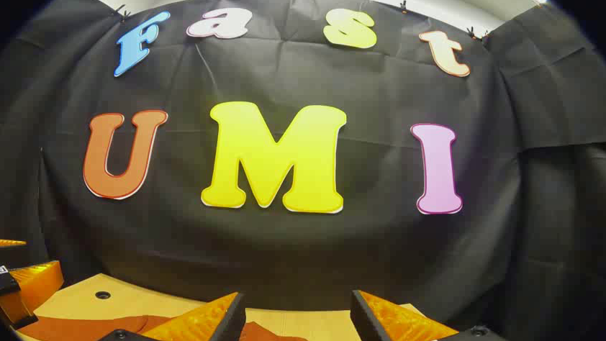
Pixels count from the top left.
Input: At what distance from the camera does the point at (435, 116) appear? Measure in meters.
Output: 0.622 meters
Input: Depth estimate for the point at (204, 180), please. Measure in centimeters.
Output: 53.4 centimeters
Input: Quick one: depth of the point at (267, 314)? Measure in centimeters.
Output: 53.1 centimeters
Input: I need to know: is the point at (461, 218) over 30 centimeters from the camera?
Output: yes
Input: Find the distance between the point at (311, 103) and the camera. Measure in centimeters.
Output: 58.7 centimeters
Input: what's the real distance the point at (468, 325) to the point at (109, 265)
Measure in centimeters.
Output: 132.5 centimeters
